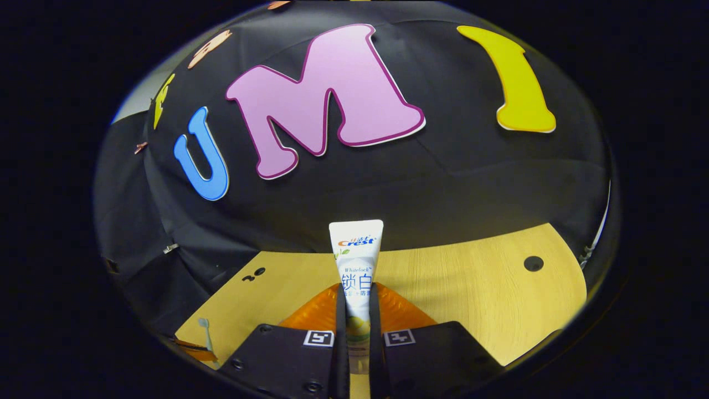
Tell me if the point at [297, 243] is nearer to the camera than 100 centimetres. Reply YES or NO.
YES
Pick the nearer of the toothpaste tube located at [355, 266] and the bench located at [471, 300].
In this photo, of the toothpaste tube located at [355, 266] and the bench located at [471, 300], the one closer to the camera is the toothpaste tube.
Say whether the point at [253, 152] sits closer to the lens than the point at [364, 77] does. Reply YES or NO.
NO
Give me the range from the camera to the point at [260, 126]. [centimetres]
In this image, the depth of the point at [260, 126] is roughly 29.7 centimetres.
